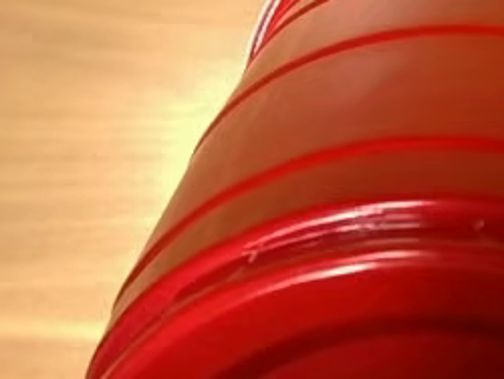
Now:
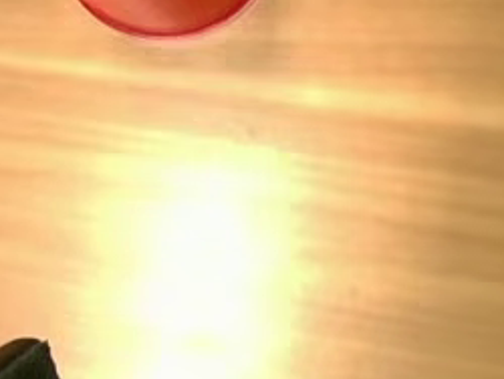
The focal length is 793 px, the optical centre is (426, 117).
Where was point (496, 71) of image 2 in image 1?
hidden
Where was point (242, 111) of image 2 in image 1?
hidden
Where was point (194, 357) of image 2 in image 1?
out of view
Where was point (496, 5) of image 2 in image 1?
hidden
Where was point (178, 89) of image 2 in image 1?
hidden
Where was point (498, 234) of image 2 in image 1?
out of view
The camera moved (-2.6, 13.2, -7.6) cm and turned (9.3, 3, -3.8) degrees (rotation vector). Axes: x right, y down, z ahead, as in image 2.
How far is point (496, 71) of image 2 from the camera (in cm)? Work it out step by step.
In image 1: hidden, so can't triangulate
Depth ≈ 34.2 cm
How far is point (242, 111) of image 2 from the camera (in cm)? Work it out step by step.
In image 1: hidden, so can't triangulate
Depth ≈ 33.7 cm
